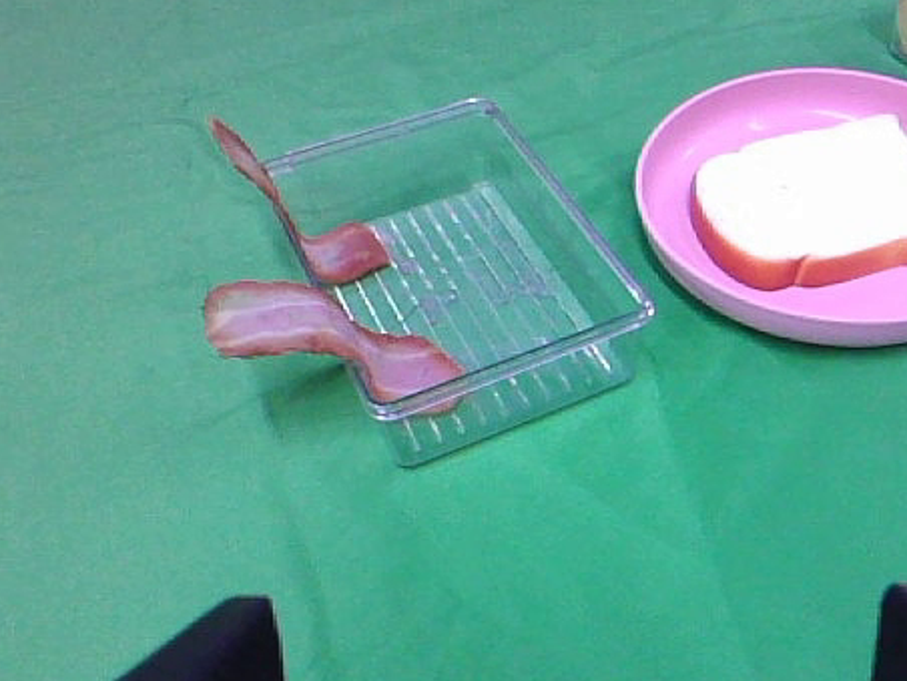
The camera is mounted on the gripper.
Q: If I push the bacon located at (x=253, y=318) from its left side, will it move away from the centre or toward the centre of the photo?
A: toward the centre
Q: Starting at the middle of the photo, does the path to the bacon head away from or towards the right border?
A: away from
